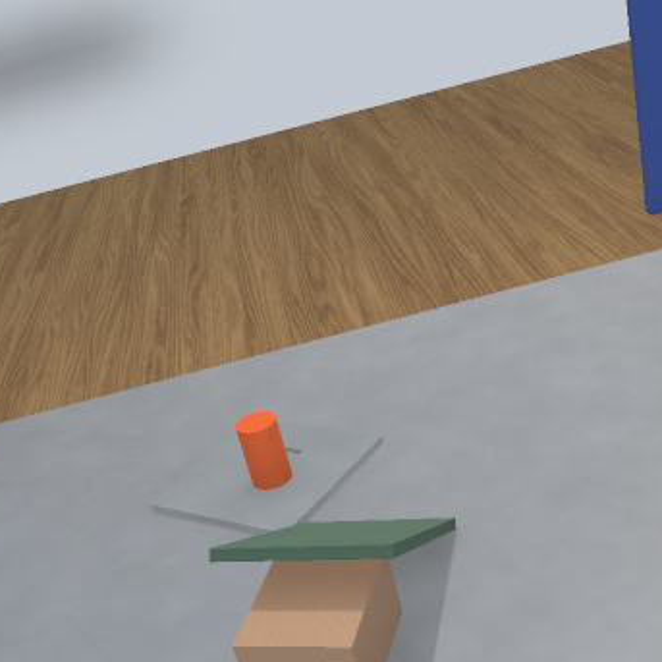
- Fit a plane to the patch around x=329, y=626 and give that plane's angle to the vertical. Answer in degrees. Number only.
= 90
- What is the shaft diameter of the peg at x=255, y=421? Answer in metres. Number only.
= 0.038
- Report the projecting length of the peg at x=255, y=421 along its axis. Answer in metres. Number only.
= 0.061
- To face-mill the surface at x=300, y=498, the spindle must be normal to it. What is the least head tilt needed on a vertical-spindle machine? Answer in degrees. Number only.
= 1
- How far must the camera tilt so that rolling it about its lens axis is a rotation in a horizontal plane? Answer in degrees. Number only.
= 67
